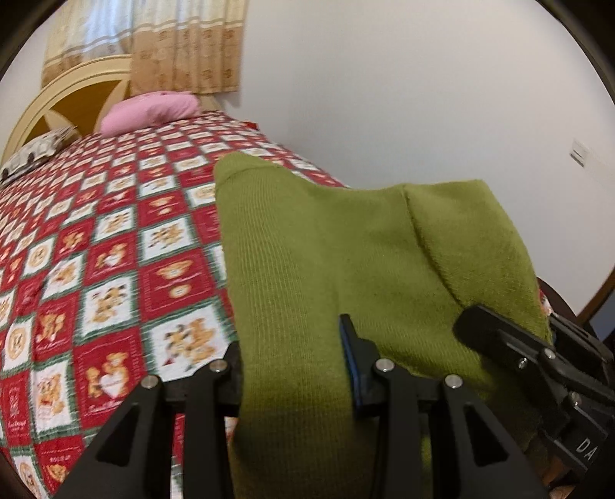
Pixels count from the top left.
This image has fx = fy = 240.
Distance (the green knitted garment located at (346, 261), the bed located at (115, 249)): 33.0 centimetres
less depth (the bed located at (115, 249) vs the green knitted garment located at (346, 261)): the green knitted garment
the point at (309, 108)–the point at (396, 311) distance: 188.5 centimetres
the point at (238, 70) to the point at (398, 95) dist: 113.1 centimetres
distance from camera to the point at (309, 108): 154.7 centimetres
